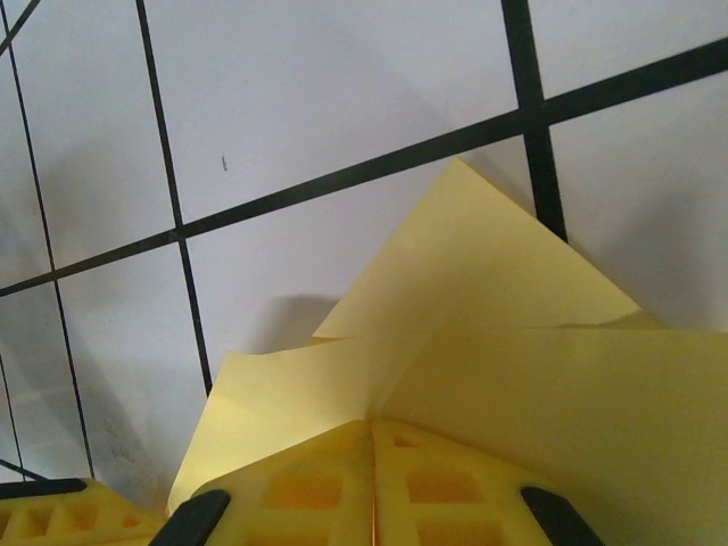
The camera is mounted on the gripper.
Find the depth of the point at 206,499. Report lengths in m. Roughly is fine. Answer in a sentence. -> From the lens, the point at 206,499 is about 0.06 metres away.
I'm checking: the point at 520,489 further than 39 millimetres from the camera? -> Yes.
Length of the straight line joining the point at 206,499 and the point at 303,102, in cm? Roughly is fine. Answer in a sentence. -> The point at 206,499 and the point at 303,102 sit about 8 centimetres from each other.
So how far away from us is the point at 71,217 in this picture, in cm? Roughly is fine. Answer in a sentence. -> In this image, the depth of the point at 71,217 is roughly 17 centimetres.
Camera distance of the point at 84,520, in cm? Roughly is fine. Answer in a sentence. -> Looking through the camera, the point at 84,520 is about 14 centimetres away.
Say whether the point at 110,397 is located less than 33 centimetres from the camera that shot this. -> Yes.
